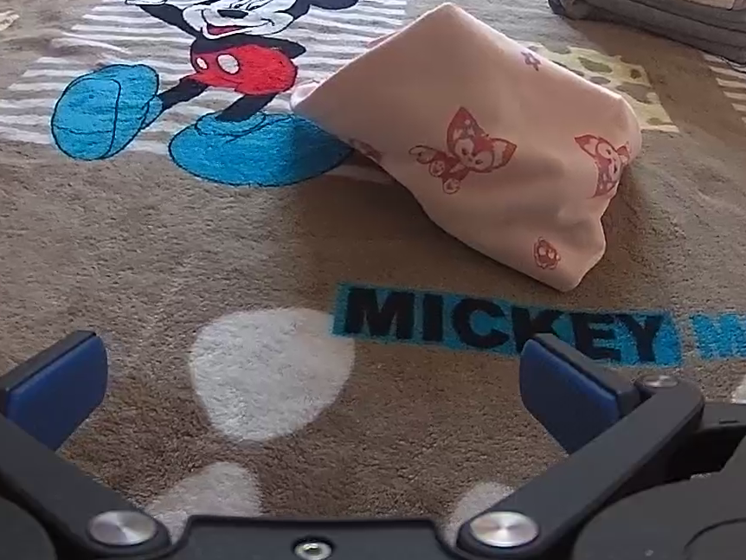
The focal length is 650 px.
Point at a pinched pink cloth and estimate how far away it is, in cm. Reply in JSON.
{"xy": [515, 153], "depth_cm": 30.3}
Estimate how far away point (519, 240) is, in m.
0.311
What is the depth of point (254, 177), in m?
0.374
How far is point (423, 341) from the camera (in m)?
0.285
